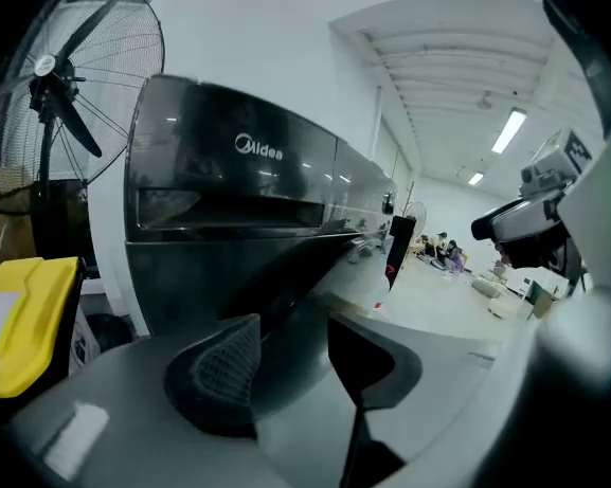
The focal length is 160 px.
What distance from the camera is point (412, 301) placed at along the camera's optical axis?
1.895 m

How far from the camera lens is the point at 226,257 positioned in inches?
5.34

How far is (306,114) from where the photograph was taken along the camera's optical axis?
3.070 feet

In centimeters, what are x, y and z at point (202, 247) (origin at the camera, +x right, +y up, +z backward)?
(-8.4, -0.3, -11.7)

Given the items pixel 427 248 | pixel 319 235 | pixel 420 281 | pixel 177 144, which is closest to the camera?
pixel 177 144

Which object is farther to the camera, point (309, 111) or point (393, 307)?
point (393, 307)

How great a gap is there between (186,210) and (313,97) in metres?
1.330

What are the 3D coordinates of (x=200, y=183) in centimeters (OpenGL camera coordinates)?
(-7.6, 4.4, -9.9)

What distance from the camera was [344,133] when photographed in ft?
4.282

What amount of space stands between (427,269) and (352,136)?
357.3cm

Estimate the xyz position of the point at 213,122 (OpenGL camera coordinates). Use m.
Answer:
(-0.066, 0.088, -0.087)

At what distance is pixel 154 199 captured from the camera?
0.081 metres

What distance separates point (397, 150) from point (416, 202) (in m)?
1.300

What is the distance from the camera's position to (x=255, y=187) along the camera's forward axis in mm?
128

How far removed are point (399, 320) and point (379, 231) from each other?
63.73 inches

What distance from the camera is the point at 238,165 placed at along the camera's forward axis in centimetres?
11.2

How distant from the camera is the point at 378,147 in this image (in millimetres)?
2296

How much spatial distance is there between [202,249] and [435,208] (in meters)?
6.493

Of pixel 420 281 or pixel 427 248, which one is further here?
pixel 427 248

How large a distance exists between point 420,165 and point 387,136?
3.184 metres

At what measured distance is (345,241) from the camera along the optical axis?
0.247 meters

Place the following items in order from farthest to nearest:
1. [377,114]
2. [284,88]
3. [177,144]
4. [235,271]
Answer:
[377,114] → [284,88] → [235,271] → [177,144]

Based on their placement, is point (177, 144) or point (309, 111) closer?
point (177, 144)
